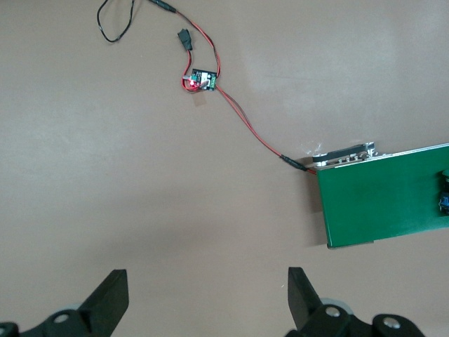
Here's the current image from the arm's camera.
> What movement along the gripper's own three axes takes its tips to the small circuit board at 201,78?
A: 2 inches to the right, then 8 inches down, then 15 inches forward
B: 2 inches to the left, then 8 inches up, then 15 inches forward
C: 2 inches to the left, then 8 inches down, then 15 inches forward
D: 2 inches to the right, then 8 inches up, then 15 inches forward
B
